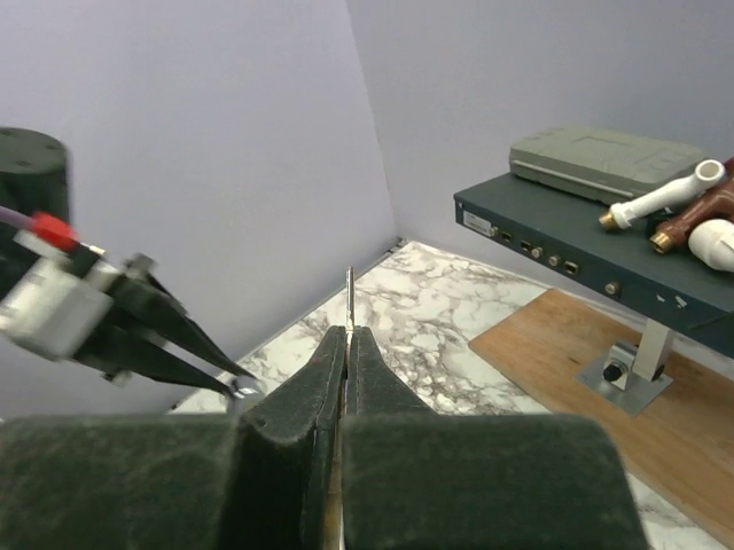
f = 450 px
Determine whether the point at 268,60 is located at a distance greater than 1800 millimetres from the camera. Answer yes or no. no
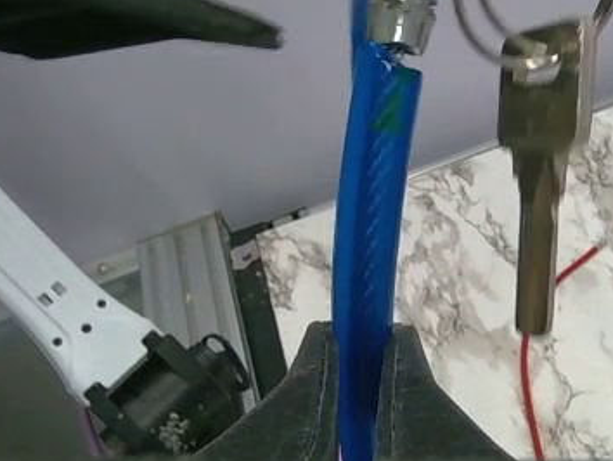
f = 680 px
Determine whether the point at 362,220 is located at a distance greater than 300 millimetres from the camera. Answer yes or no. no
